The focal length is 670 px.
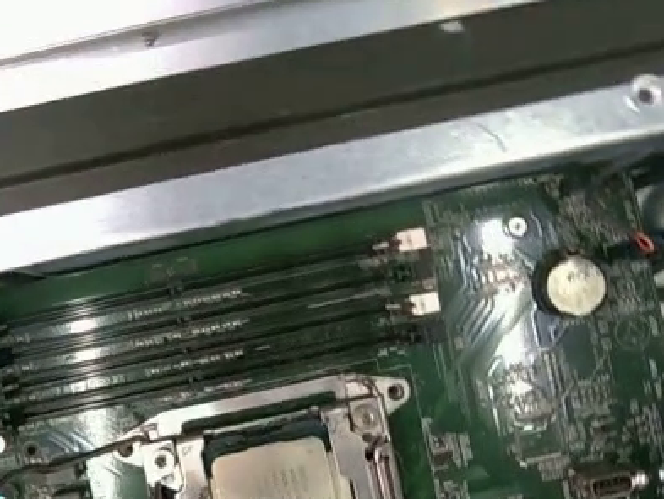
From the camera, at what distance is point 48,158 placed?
7.8 centimetres

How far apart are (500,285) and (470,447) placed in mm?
57

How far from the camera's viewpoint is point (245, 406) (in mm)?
226

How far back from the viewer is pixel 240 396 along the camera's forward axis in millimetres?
226

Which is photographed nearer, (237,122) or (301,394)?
(237,122)

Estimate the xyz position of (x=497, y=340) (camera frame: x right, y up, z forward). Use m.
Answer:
(0.057, -0.032, 0.239)

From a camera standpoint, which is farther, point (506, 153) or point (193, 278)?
point (193, 278)

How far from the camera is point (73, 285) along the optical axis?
0.222 metres

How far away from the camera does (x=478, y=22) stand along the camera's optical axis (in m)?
0.084

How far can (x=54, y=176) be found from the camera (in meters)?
0.078

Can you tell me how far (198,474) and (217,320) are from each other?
5.2 centimetres

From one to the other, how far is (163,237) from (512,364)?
18.3 cm

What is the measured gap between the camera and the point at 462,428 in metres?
0.237

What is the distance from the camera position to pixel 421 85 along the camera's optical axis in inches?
3.29

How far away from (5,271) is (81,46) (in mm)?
203

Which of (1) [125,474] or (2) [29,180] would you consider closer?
(2) [29,180]

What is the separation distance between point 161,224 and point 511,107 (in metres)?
0.045

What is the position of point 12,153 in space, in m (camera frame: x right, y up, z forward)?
(-0.039, 0.012, 0.078)

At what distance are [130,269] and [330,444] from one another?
3.55 inches

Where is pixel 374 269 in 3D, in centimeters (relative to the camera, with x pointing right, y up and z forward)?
(1.4, -0.7, 23.2)

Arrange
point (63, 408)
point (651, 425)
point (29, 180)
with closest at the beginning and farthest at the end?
point (29, 180) < point (63, 408) < point (651, 425)

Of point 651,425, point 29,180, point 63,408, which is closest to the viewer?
point 29,180

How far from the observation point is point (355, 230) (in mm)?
234
